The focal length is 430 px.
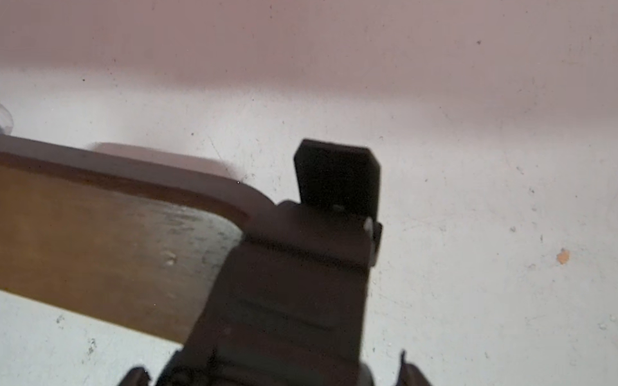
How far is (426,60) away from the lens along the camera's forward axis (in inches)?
10.48

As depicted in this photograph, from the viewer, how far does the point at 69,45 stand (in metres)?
0.309

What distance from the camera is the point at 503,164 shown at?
256mm

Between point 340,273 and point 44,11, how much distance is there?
0.343 m

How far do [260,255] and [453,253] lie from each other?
18.8 cm

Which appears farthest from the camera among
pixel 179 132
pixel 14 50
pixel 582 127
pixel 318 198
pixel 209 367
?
pixel 14 50

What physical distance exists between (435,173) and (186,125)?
164 millimetres

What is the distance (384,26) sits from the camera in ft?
0.890

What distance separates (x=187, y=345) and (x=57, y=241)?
0.235 feet

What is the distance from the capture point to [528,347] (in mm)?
250

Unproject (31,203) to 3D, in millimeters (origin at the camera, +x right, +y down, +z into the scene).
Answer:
(-85, 3, 126)

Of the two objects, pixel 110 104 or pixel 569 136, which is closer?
pixel 569 136

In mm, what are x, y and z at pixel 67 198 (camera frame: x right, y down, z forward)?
(-71, 1, 123)

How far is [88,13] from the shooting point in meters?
0.307

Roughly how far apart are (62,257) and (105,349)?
18.9 cm

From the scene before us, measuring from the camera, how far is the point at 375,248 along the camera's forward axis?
0.369 feet

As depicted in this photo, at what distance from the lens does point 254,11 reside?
0.939ft

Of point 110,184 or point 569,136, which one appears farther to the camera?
point 569,136

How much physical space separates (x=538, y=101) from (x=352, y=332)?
8.80 inches

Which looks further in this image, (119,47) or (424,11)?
(119,47)

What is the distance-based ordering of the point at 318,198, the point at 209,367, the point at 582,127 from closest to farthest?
the point at 209,367, the point at 318,198, the point at 582,127

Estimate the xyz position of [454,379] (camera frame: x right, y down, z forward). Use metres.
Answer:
(0.078, 0.093, 0.255)

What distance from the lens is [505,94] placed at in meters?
0.258
